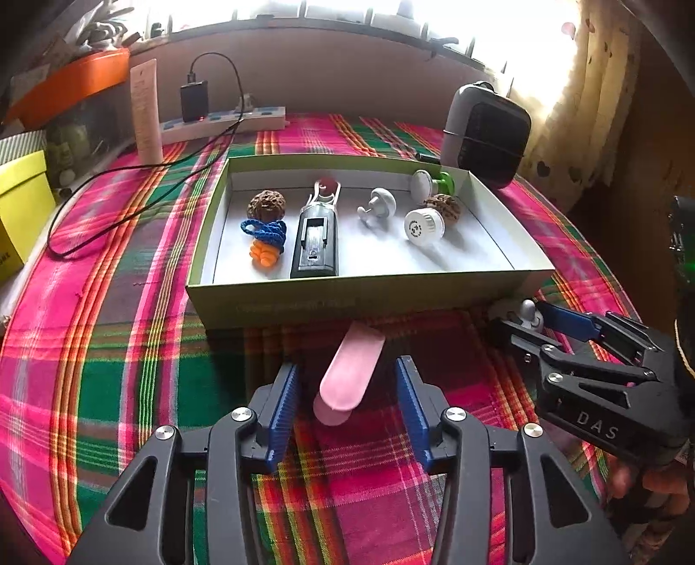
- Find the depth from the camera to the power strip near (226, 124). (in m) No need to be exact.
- 0.31 m
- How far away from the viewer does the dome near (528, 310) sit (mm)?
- 140 mm
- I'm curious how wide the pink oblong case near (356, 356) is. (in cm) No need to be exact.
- 2 cm
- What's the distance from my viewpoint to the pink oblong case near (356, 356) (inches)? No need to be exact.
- 4 in
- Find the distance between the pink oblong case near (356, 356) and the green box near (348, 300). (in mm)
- 31 mm
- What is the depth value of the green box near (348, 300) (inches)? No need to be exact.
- 5 in
